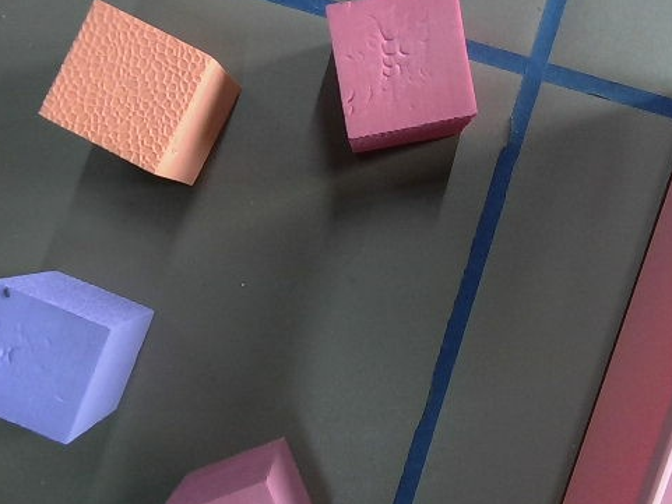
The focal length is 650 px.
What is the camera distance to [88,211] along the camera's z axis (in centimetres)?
36.1

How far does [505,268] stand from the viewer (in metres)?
0.346

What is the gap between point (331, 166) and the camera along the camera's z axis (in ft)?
1.150

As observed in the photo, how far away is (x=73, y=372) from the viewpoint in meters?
0.305

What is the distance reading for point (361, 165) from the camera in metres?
0.349

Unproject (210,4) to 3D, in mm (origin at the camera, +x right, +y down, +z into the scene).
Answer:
(-68, -134, 352)

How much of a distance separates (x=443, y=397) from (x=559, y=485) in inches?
3.14

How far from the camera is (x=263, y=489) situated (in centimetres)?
30.1

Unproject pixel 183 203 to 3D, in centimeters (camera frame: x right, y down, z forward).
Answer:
(-8.3, -2.7, 35.7)

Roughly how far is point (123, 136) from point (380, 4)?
130 millimetres

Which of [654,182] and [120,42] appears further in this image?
[654,182]

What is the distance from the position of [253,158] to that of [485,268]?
13.9cm

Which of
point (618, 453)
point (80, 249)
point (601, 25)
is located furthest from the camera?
point (80, 249)

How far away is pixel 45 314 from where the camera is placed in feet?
1.000

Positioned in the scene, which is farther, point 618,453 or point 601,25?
point 601,25

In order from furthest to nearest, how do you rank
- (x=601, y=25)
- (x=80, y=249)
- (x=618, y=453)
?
1. (x=80, y=249)
2. (x=601, y=25)
3. (x=618, y=453)

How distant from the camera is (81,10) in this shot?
35.7 centimetres

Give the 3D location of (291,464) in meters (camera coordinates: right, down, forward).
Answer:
(-0.024, 0.114, 0.350)

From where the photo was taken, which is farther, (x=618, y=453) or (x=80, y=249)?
(x=80, y=249)

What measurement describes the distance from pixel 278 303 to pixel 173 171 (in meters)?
0.091

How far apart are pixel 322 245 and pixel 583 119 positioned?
0.156 metres

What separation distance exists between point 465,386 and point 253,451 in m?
0.121

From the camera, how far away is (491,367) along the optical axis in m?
0.348
